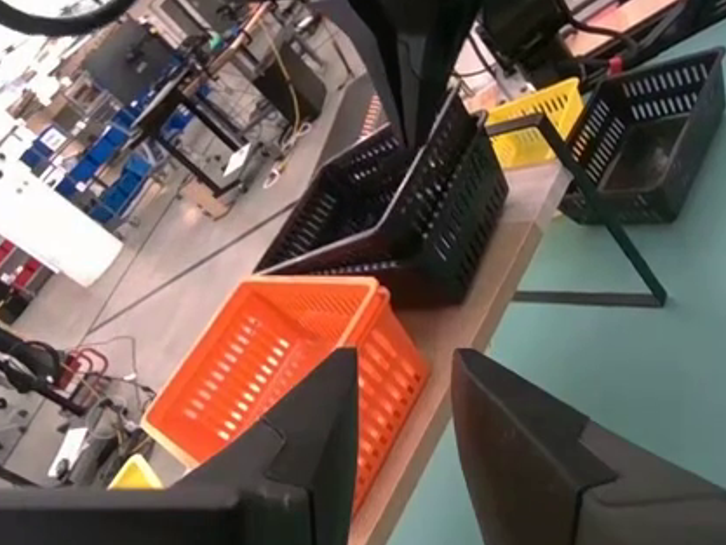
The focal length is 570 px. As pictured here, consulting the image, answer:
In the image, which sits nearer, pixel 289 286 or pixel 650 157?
pixel 289 286

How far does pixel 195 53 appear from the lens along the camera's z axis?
4297mm

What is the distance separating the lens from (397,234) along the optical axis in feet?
0.90

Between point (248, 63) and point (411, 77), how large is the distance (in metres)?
4.57

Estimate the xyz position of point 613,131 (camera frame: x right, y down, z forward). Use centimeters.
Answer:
(24.0, -13.5, 54.1)

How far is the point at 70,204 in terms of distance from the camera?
4.84m

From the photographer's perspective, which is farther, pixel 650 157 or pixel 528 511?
pixel 650 157

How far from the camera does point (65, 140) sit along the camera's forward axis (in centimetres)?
474.1

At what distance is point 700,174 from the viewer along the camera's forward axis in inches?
17.83

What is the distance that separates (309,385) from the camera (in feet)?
0.28

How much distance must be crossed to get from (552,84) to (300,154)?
352.2 centimetres

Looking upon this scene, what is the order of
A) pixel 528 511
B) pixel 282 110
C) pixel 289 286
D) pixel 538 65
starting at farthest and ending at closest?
pixel 282 110, pixel 538 65, pixel 289 286, pixel 528 511

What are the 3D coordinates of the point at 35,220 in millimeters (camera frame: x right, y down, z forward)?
(-2783, -444, 4726)

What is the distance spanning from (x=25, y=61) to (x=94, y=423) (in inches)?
122.84

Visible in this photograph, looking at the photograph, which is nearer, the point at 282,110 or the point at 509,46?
the point at 509,46

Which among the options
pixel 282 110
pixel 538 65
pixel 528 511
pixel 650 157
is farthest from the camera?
pixel 282 110

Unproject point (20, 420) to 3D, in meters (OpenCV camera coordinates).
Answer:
(-2.504, 1.080, 4.046)

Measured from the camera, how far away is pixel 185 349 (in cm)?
319.3

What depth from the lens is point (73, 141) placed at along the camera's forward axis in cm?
477.8

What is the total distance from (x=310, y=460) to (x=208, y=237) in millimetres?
4335

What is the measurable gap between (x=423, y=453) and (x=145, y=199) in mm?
5705

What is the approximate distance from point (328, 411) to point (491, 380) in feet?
0.09

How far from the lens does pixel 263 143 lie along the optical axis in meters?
4.47
